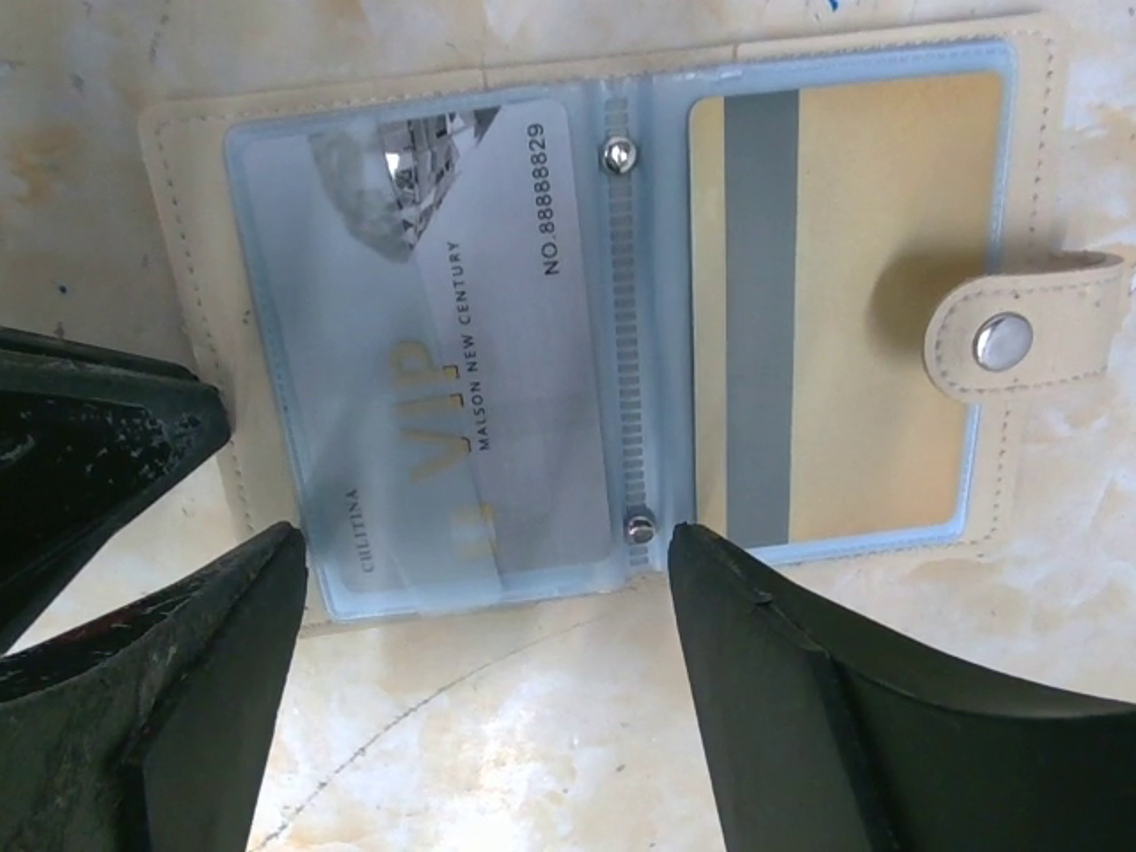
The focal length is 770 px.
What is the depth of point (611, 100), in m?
0.134
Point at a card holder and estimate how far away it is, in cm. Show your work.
Pixel: (618, 297)
Opposite edges: (200, 370), (1125, 261)
Apparent span = sqrt((1125 - 200)**2 + (370 - 261)**2) = 931 px
Physical span ~ 16.8 cm
Distance from the camera = focal length * physical span / apparent span = 770 * 16.8 / 931 = 13.9 cm
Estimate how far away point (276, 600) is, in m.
0.128
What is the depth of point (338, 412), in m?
0.149
